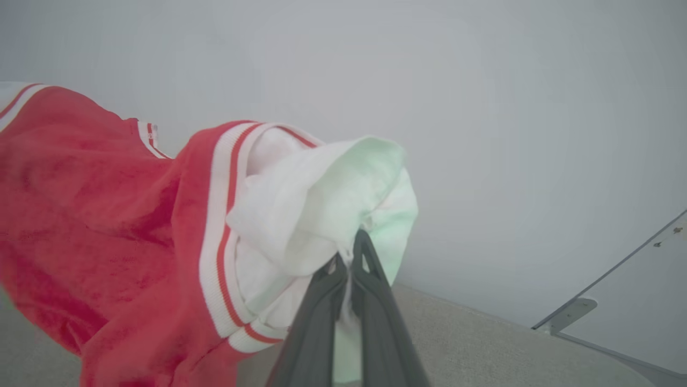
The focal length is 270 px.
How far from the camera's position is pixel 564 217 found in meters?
0.373

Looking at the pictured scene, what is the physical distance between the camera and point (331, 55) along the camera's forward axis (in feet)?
0.969

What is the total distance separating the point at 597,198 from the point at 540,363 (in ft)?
0.753

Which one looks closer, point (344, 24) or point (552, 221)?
point (344, 24)

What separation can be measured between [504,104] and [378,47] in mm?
152

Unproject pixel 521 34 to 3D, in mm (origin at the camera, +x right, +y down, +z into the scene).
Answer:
(167, -149, 241)

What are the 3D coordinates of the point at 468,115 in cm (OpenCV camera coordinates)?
(14.7, -9.1, 30.8)

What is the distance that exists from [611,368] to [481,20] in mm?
473

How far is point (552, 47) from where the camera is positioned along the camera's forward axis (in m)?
0.241

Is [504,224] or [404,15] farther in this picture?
[504,224]

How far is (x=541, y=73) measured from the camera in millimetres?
258

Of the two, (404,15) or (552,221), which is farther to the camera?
(552,221)

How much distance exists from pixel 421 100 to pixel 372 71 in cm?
6.5

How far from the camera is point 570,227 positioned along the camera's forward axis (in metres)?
0.381

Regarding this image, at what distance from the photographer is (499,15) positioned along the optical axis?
23.6 centimetres

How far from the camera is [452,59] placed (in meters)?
0.271

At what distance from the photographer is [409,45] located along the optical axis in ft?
0.889
